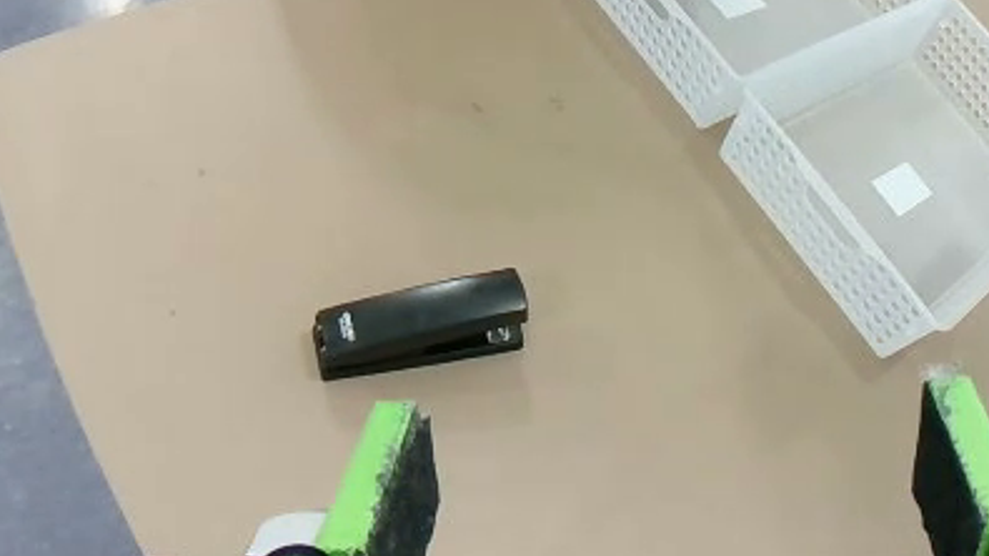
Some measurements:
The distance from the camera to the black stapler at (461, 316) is 470 mm.
